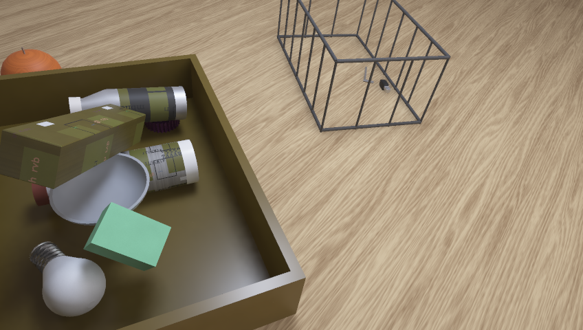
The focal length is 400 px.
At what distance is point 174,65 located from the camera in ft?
1.96

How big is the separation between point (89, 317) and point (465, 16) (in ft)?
3.45

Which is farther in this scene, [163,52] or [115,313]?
[163,52]

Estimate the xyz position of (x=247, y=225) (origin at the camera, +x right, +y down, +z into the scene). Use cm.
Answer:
(-5.4, 7.3, 48.6)

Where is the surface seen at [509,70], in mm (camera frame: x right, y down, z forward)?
(461, -200, 848)

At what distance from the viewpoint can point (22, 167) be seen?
318 mm

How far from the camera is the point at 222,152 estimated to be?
53.1 cm

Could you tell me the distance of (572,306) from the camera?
1.516 ft

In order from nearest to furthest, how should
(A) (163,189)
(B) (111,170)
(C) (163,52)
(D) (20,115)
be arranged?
1. (B) (111,170)
2. (A) (163,189)
3. (D) (20,115)
4. (C) (163,52)

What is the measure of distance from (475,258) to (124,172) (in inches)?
16.95

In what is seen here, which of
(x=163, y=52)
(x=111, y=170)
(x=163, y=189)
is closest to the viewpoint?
(x=111, y=170)

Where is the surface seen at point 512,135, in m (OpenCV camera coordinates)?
(0.379, -0.051, 0.685)

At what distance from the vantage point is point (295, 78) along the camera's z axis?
2.380 feet

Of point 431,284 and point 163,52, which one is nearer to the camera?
point 431,284

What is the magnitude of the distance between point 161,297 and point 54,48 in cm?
53.8

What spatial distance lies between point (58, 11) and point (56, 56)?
6.82 inches

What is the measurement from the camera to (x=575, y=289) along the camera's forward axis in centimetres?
47.9

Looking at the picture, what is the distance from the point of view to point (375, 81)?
0.76m

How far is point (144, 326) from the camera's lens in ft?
1.04

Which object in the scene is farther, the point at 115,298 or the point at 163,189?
the point at 163,189

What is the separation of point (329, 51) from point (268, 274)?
0.31 meters

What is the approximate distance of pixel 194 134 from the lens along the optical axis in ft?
1.93

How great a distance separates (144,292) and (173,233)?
0.08 m
